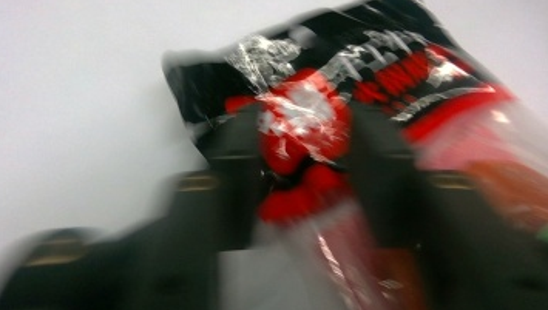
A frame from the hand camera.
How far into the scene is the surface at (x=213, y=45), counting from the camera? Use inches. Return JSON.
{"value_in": 5.4}
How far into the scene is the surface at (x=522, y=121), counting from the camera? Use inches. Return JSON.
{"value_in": 4.2}
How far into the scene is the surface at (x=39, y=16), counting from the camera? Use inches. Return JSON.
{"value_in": 5.7}
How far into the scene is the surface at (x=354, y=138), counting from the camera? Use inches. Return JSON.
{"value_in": 3.5}
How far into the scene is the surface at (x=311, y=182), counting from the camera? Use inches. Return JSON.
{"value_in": 3.7}
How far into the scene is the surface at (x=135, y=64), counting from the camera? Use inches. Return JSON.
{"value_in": 5.2}
